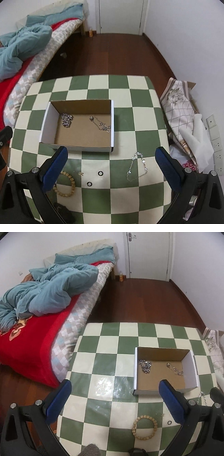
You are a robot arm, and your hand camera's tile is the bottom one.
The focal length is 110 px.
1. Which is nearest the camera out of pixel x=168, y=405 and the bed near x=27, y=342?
Pixel x=168, y=405.
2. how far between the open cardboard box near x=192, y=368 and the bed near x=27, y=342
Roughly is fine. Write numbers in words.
Sixty-six centimetres.
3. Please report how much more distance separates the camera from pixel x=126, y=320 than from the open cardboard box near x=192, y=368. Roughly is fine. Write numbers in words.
Eighty-eight centimetres.
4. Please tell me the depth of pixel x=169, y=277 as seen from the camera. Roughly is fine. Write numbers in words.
One hundred sixty-nine centimetres.
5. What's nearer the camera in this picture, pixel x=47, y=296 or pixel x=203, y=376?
Pixel x=203, y=376.
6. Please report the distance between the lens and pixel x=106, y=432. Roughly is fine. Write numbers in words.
Twenty-two centimetres.
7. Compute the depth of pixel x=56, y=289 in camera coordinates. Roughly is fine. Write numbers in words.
Thirty-nine centimetres.
